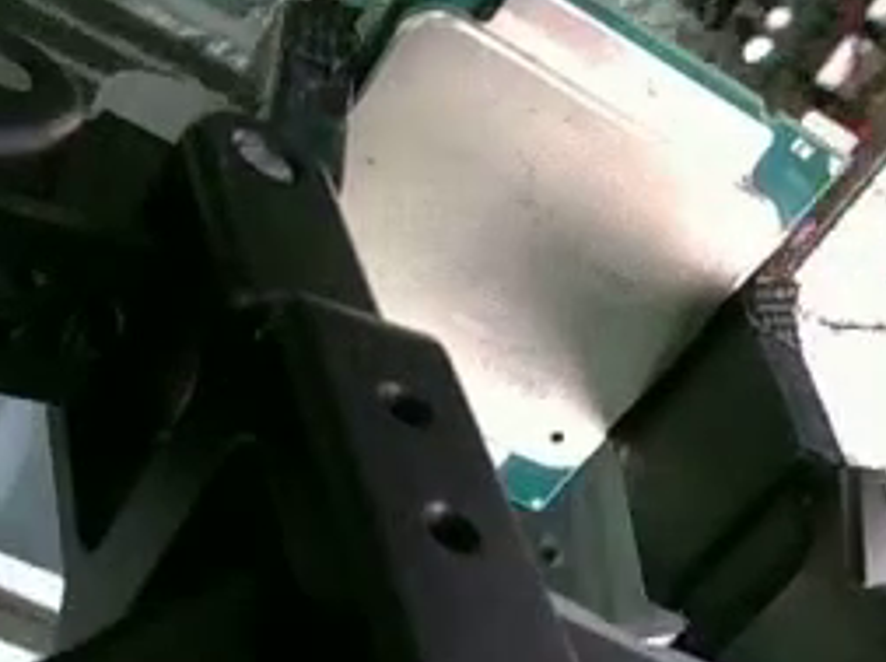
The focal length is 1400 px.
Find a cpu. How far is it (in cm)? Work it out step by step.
Location: (537, 232)
Edge pixels: (379, 66), (687, 341)
Size in the image = √((687 - 379)² + (341 - 66)²) = 413 px
Real size ≈ 4.5 cm
Distance from the camera = focal length · real size / size in the image = 1400 · 4.5 / 413 = 15.3 cm
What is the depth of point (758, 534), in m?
0.14
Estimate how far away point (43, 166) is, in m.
0.11
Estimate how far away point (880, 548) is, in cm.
12.2
